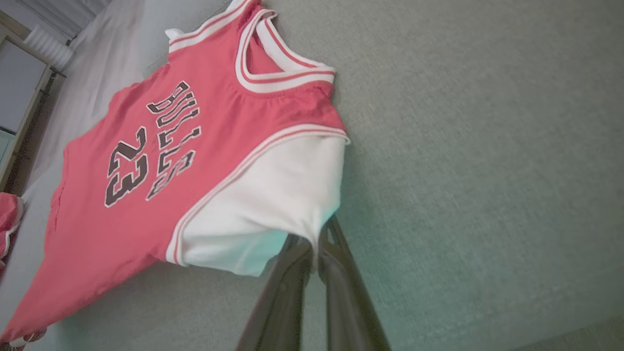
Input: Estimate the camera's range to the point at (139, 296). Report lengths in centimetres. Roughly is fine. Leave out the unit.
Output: 23
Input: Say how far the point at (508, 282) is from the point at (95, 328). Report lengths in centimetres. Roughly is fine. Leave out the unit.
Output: 37
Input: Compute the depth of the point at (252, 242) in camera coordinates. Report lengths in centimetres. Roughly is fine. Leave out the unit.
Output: 14
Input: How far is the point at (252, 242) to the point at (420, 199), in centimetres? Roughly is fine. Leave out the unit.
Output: 11
